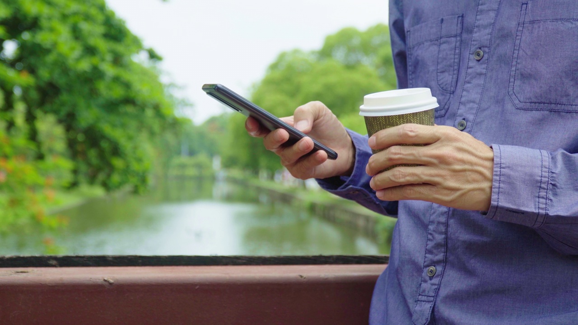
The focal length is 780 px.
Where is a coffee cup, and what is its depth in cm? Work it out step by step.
Pixel: (398, 109)
Edges: (359, 114), (437, 101)
Apparent size = sqrt((437 - 359)**2 + (114 - 101)**2) = 79 px
Physical size ~ 7.9 cm
Depth = focal length * physical size / apparent size = 780 * 7.9 / 79 = 78.0 cm
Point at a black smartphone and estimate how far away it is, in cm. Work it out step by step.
Pixel: (259, 115)
Edges: (204, 84), (336, 157)
Apparent size = sqrt((336 - 204)**2 + (157 - 84)**2) = 151 px
Physical size ~ 17.5 cm
Depth = focal length * physical size / apparent size = 780 * 17.5 / 151 = 90.4 cm
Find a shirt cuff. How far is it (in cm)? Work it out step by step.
Pixel: (519, 185)
Edges: (519, 147), (519, 224)
Apparent size = 224 - 147 = 77 px
Physical size ~ 7.7 cm
Depth = focal length * physical size / apparent size = 780 * 7.7 / 77 = 78.0 cm
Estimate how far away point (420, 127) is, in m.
0.777
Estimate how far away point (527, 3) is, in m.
0.869
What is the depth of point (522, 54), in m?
0.867
